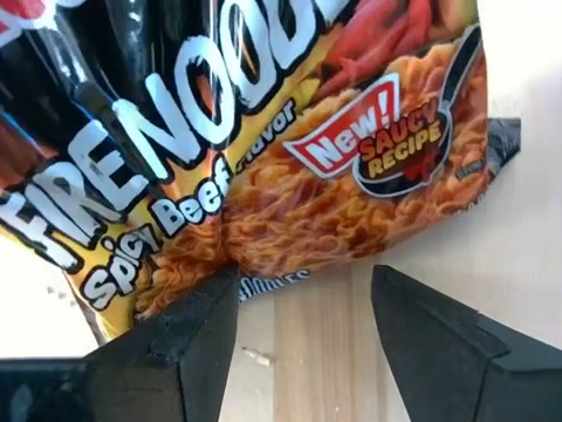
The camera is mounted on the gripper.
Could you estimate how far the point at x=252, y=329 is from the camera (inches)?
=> 4.6 in
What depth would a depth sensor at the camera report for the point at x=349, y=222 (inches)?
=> 3.5 in
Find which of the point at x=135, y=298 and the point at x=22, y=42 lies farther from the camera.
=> the point at x=135, y=298
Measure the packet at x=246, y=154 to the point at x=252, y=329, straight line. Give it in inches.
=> 2.5 in
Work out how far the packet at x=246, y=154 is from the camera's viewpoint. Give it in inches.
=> 2.9 in
